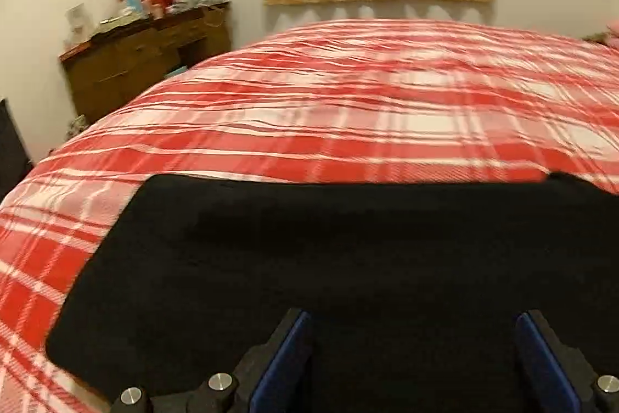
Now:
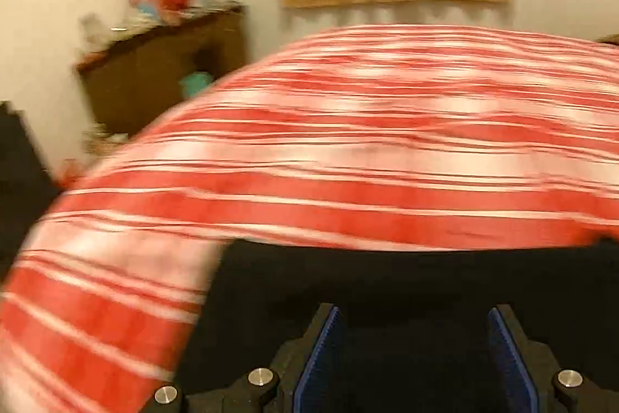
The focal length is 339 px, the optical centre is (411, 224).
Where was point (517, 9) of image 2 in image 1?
[498, 8]
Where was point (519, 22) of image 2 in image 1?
[500, 20]
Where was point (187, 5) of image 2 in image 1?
[173, 0]
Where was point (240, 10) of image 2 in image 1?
[225, 6]
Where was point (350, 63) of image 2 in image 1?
[322, 46]
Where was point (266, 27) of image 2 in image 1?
[250, 24]
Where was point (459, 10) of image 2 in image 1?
[441, 9]
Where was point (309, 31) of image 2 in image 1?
[291, 26]
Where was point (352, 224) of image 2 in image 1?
[295, 170]
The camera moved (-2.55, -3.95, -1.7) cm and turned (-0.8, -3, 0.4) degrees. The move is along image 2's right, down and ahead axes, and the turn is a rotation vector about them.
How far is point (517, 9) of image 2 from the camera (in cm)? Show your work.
In image 1: (498, 8)
Lens distortion: too large to triangulate
Depth by eye ≈ 182.7 cm
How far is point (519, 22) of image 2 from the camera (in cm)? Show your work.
In image 1: (500, 20)
Lens distortion: too large to triangulate
Depth by eye ≈ 188.1 cm
